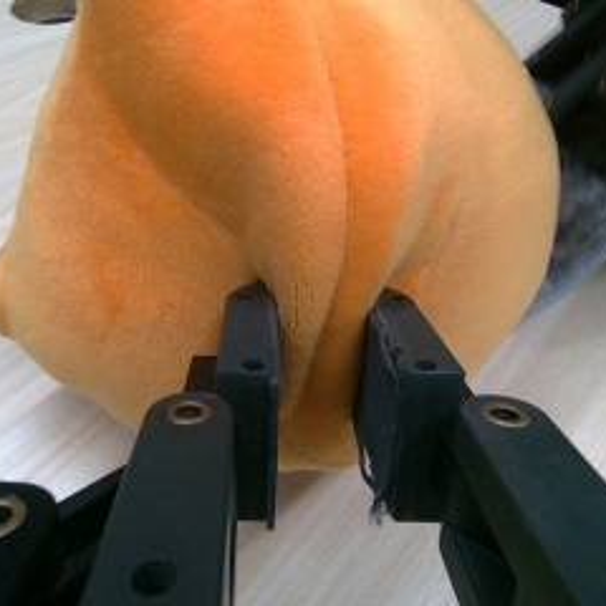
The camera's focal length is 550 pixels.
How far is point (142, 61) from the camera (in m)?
0.09
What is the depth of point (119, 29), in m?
0.09
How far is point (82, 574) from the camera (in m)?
0.06
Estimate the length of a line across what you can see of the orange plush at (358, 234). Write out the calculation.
Physical size ≈ 12.6 cm
Edge pixels: (8, 234), (551, 234)
Size in pixels = 551 - 8 = 543 px
